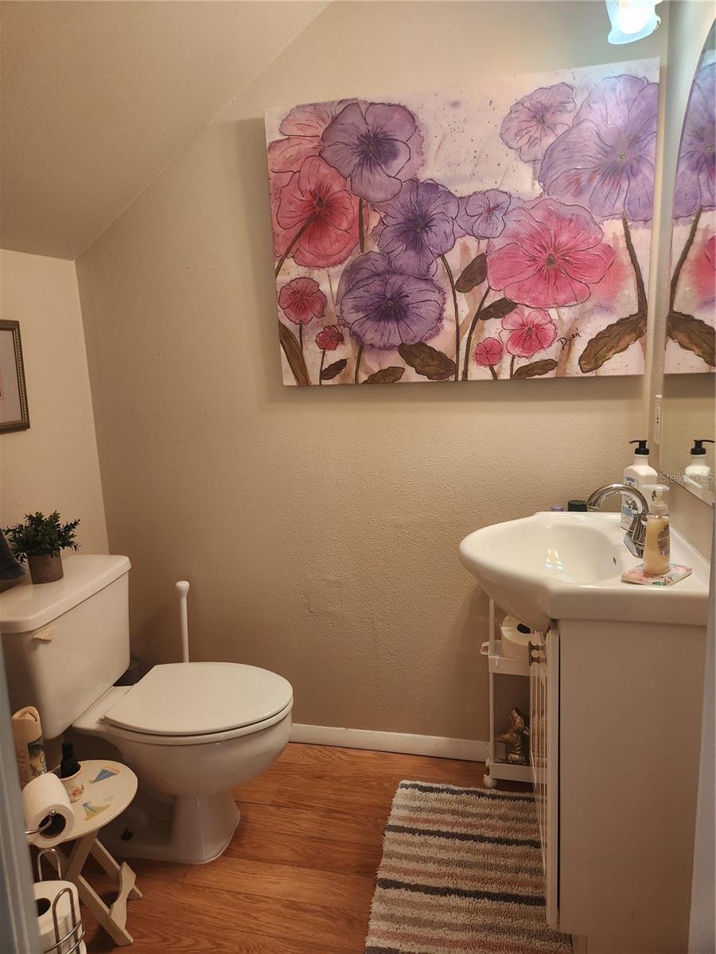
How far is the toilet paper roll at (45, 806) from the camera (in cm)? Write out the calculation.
Opposite edges: (47, 772), (47, 848)
Real span ≈ 12.8 cm
Span in pixels = 848 − 772 = 76 px
Focal length ≈ 630 px
Distance from the camera = focal length × real span ÷ span in pixels = 630 × 12.8 ÷ 76 = 106.1 cm
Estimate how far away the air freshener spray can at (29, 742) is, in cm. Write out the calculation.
Opposite edges: (23, 707), (34, 779)
Real span ≈ 16.1 cm
Span in pixels = √((34 − 23)² + (779 − 707)²) = 73 px
Distance from the camera = focal length × real span ÷ span in pixels = 630 × 16.1 ÷ 73 = 138.9 cm
